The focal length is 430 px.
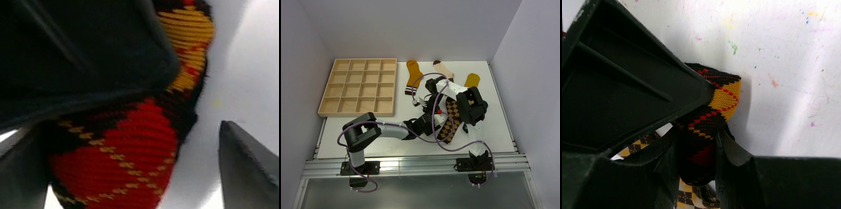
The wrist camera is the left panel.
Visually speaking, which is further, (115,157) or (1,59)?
(115,157)

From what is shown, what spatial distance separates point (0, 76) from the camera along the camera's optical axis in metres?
0.093

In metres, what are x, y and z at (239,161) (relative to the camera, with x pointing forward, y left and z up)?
(0.119, -0.028, -0.016)

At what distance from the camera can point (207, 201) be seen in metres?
0.162

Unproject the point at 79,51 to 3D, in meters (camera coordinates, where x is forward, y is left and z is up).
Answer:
(0.103, 0.014, 0.013)

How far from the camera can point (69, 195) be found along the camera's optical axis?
0.132 m

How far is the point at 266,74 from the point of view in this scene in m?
0.151

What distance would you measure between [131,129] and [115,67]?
0.073 ft

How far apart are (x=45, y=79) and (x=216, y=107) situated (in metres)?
0.076

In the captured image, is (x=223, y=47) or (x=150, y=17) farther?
(x=223, y=47)

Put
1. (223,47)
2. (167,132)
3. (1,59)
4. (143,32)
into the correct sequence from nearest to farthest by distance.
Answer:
1. (1,59)
2. (143,32)
3. (167,132)
4. (223,47)

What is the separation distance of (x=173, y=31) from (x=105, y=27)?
37 mm

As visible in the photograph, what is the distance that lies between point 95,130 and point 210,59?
57mm

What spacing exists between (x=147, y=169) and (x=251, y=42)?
6.1 cm

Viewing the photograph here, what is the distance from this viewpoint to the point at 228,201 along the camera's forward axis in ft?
0.449

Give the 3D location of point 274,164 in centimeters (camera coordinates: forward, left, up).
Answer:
(10.1, -3.2, -1.4)

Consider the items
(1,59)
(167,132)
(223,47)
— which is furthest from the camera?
(223,47)

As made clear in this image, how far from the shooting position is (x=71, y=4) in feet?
0.304

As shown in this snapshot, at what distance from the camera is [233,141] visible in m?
0.130

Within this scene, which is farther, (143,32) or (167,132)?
(167,132)

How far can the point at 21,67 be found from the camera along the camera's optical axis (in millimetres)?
95

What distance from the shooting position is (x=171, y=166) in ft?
0.458
